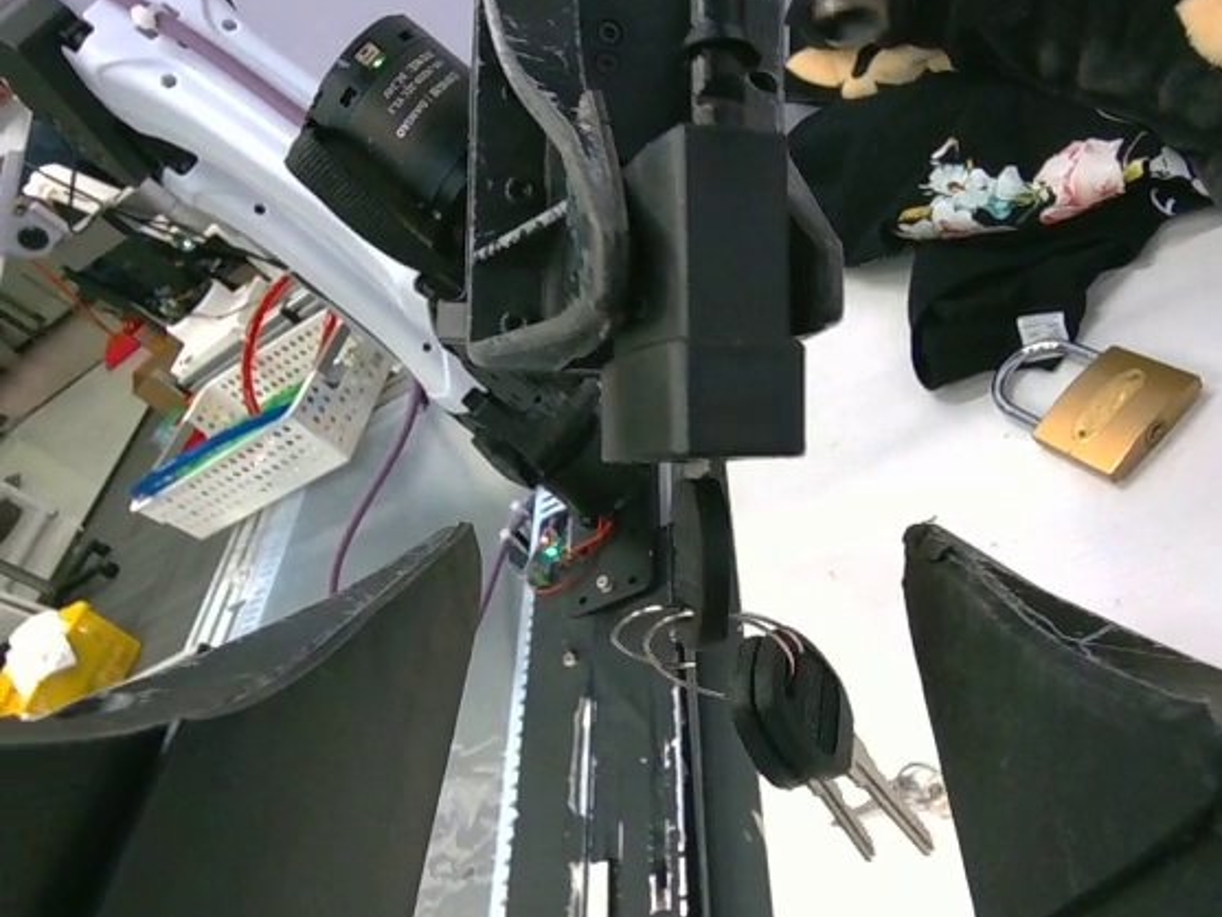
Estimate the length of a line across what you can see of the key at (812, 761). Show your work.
Physical size ~ 1.7 cm
Endpoints: (774, 784), (855, 736)
Size in pixels = sqrt((855 - 774)**2 + (784 - 736)**2) = 94 px
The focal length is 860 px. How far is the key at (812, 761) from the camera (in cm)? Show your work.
Depth = focal length * physical size / size in pixels = 860 * 1.7 / 94 = 15.6 cm
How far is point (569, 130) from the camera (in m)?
0.146
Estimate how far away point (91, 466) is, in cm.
412.6
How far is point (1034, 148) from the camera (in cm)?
50.7
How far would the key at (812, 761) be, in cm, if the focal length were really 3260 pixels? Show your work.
Depth = focal length * physical size / size in pixels = 3260 * 1.7 / 94 = 59.0 cm
